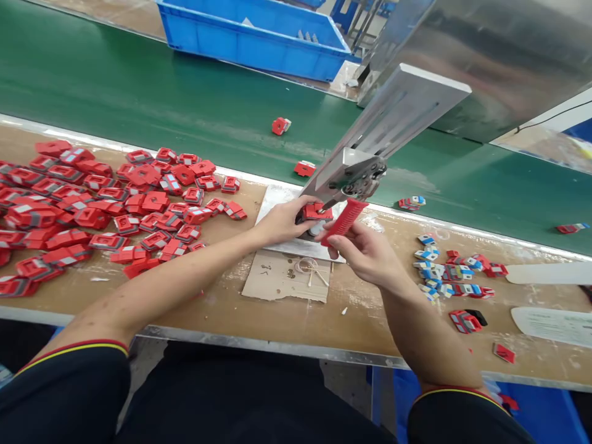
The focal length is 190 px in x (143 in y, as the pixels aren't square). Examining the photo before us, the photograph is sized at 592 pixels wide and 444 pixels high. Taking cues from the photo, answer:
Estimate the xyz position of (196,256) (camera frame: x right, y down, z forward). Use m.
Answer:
(-0.136, 0.063, 0.249)

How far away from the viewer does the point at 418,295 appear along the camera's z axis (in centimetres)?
24.6

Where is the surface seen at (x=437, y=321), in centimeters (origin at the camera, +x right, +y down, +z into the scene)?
(16.9, 15.9, 25.1)

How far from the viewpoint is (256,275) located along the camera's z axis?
0.344m

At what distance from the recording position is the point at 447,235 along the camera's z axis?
50.8 cm

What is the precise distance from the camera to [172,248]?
0.294 m

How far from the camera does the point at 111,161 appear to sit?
0.376 metres

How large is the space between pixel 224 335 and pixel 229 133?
0.601 metres

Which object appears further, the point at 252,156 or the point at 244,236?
the point at 252,156

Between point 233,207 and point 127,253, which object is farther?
point 233,207

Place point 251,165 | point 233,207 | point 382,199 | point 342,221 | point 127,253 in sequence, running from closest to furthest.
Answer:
point 342,221
point 127,253
point 233,207
point 251,165
point 382,199

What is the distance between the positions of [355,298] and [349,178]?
30.4cm

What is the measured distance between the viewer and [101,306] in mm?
183

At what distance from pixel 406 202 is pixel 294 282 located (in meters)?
0.409

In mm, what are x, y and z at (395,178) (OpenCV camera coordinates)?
(287, -170, 602)

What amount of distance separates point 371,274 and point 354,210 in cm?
10.2

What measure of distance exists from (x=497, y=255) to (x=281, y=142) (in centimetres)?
71.4

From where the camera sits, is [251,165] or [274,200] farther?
[251,165]

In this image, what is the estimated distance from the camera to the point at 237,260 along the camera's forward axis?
27.7cm

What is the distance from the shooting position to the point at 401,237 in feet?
1.622

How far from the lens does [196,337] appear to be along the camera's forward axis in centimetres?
28.4

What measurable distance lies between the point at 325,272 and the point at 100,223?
0.418 metres

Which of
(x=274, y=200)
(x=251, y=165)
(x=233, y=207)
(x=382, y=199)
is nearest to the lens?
(x=233, y=207)
